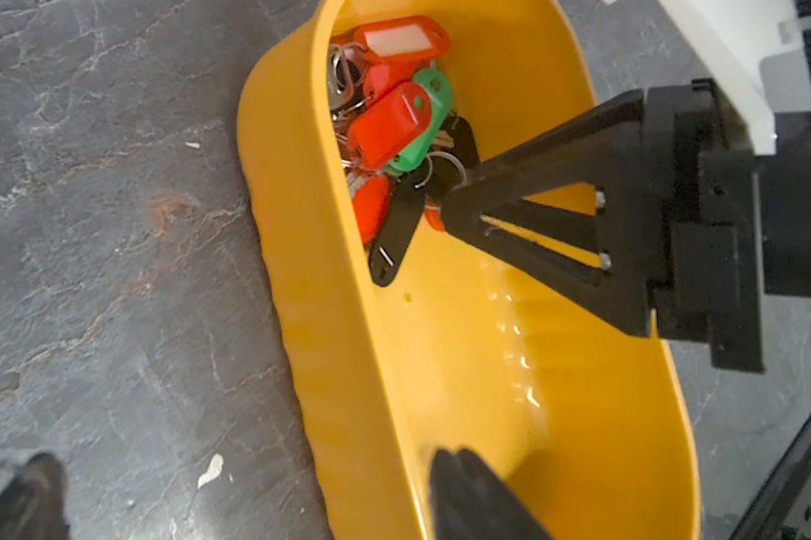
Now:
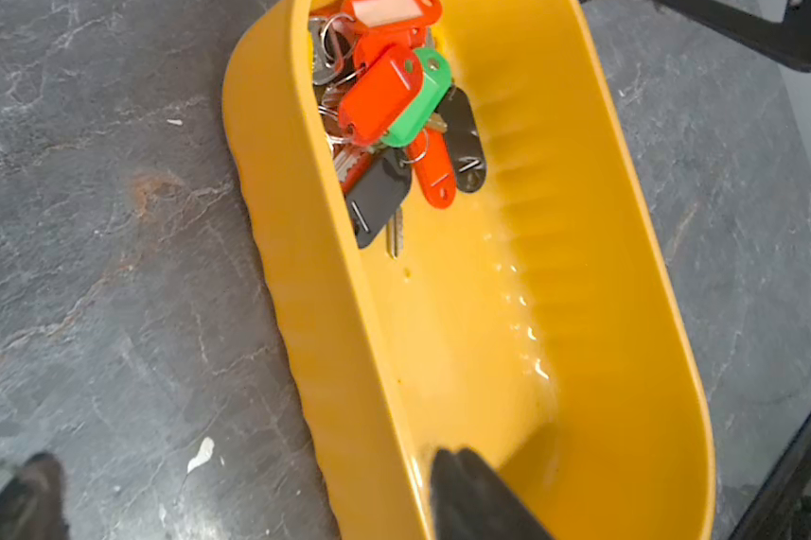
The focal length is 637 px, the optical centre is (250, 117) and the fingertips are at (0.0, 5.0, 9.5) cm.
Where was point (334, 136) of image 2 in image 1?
[344, 158]
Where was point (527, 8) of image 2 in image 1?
[530, 44]
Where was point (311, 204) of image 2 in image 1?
[327, 229]
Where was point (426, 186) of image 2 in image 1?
[428, 211]
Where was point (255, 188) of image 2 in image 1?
[267, 210]
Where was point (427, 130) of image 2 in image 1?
[431, 157]
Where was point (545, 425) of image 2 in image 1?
[536, 451]
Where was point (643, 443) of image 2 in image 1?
[630, 469]
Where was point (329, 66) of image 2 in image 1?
[340, 93]
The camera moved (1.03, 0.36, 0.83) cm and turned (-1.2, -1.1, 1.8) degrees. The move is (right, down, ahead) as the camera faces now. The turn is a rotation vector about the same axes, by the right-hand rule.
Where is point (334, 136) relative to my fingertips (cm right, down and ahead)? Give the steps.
Same point in image 1: (344, 158)
Lens distortion: small
Corrected for the turn = (344, 158) rotated by (1.2, 1.1, -1.8) degrees = (357, 142)
Parallax in x = 357 - 334 = 23 px
Pixels from centre = 357 - 250 = 107 px
Depth = (focal length * move right - pixels from centre * move ahead) / parallax = (637 * 1.03 - 107 * 0.83) / 23 = (656.11 - 88.81) / 23 = 567.3 / 23 = 24.7 cm
Right of the camera = (x - centre x) * depth / focal length = (334 - 250) * 24.7 / 637 = 3.3 cm
Down from the camera = (y - centre y) * depth / focal length = (136 - 117) * 24.7 / 637 = 0.7 cm
From the fingertips = (right, down, depth) - fingertips = (3.3, 0.7, 24.7) - (0.0, 5.0, 9.5) = (3.3, -4.3, 15.2) cm
Between the fingers? no
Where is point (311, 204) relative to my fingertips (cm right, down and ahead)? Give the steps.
Same point in image 1: (327, 229)
Lens distortion: small
Corrected for the turn = (327, 229) rotated by (1.2, 1.1, -1.8) degrees = (342, 213)
Parallax in x = 342 - 311 = 31 px
Pixels from centre = 342 - 250 = 92 px
Depth = (focal length * move right - pixels from centre * move ahead) / parallax = (637 * 1.03 - 92 * 0.83) / 31 = (656.11 - 76.36) / 31 = 579.75 / 31 = 18.7 cm
Right of the camera ~ 1.8 cm
Down from the camera ~ 2.4 cm
From the fingertips = (right, down, depth) - fingertips = (1.8, 2.4, 18.7) - (0.0, 5.0, 9.5) = (1.8, -2.6, 9.2) cm
Between the fingers? no
